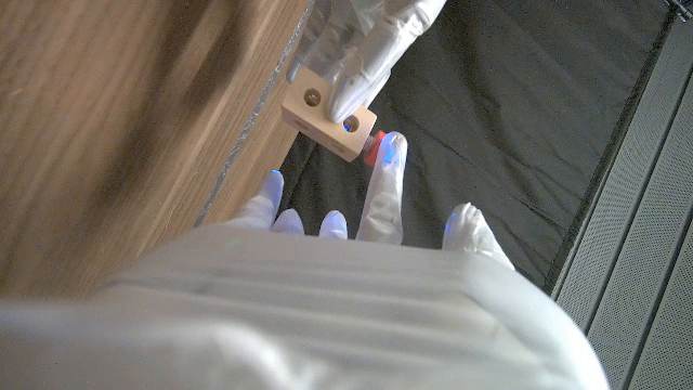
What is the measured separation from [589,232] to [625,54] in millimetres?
747

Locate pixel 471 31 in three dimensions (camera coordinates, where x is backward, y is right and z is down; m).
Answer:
(-0.655, 0.326, -0.428)

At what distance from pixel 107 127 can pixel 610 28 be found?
1.150 meters

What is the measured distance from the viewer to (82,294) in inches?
8.05

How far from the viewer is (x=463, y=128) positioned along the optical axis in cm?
65.5

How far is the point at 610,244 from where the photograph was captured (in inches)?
45.20

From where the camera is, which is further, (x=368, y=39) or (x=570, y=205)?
(x=570, y=205)

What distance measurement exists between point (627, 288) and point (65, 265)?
72.76 inches

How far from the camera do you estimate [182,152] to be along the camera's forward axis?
0.777ft

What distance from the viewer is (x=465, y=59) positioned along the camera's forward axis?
0.653 meters

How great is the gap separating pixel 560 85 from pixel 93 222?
0.993 metres

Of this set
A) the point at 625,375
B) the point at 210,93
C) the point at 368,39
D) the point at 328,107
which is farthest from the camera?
the point at 625,375

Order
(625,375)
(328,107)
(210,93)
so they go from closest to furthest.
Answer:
(328,107), (210,93), (625,375)

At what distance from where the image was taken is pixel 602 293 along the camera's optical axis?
114.8 centimetres

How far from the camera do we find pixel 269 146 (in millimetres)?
458

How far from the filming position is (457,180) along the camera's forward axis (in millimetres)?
653

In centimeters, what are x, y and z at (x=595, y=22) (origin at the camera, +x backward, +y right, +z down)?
(-70.1, 70.6, -48.4)

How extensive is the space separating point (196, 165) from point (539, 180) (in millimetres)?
819

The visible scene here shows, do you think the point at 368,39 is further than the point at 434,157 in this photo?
No

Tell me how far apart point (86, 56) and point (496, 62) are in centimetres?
81.2

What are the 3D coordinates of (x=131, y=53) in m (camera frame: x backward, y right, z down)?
(-0.151, -0.136, -0.086)

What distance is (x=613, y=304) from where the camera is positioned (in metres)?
1.153
